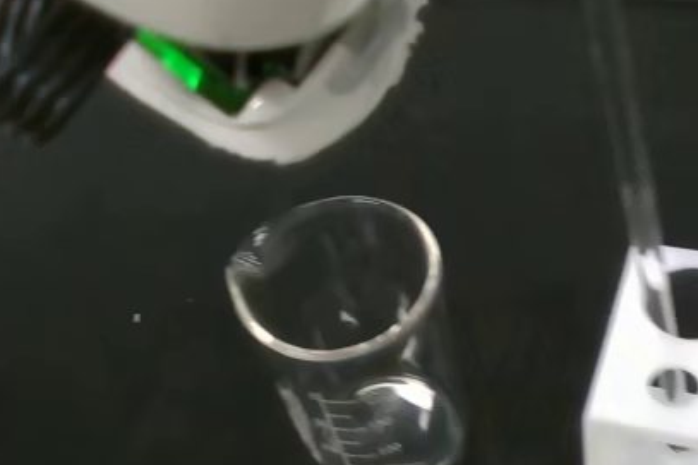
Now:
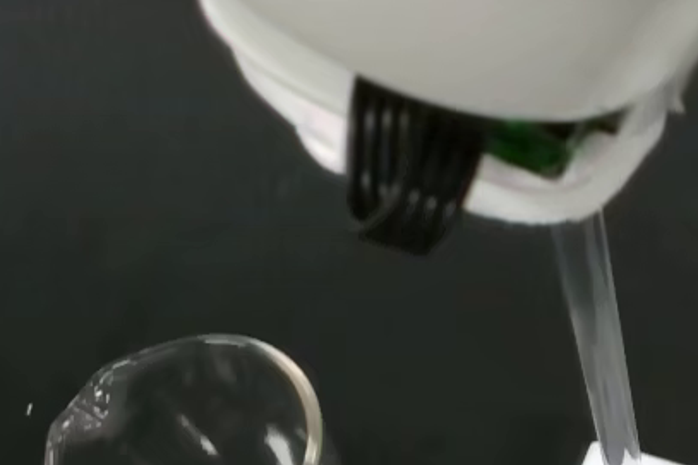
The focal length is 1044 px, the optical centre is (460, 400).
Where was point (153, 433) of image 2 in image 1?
[293, 279]
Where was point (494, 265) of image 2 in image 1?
[506, 179]
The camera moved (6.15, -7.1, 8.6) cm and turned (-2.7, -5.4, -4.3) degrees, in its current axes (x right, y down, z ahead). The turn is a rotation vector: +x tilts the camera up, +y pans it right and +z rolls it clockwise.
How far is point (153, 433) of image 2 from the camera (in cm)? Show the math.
Same point in image 1: (293, 279)
Lens distortion: small
With the camera's turn undone = (293, 279) rotated by (2.7, 5.4, 4.3) degrees = (403, 222)
Disparity in x = 403 − 153 = 250 px
Pixels from centre = 403 − 460 = -57 px
Depth = (focal length × move right − pixels from centre × move ahead) / disparity = (1044 × 6.15 − (-57) × 8.6) / 250 = (6420.6 − (-490.2)) / 250 = 6910.8 / 250 = 27.6 cm
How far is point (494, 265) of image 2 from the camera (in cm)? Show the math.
Same point in image 1: (506, 179)
Lens distortion: small
With the camera's turn undone = (506, 179) rotated by (2.7, 5.4, 4.3) degrees = (625, 133)
Disparity in y = 133 − 265 = -132 px
Pixels from centre = 133 − 400 = -267 px
Depth = (focal length × move down − pixels from centre × move ahead) / disparity = (1044 × (-7.1) − (-267) × 8.6) / (-132) = (-7412.4 − (-2296.2)) / (-132) = -5116.2 / (-132) = 38.8 cm
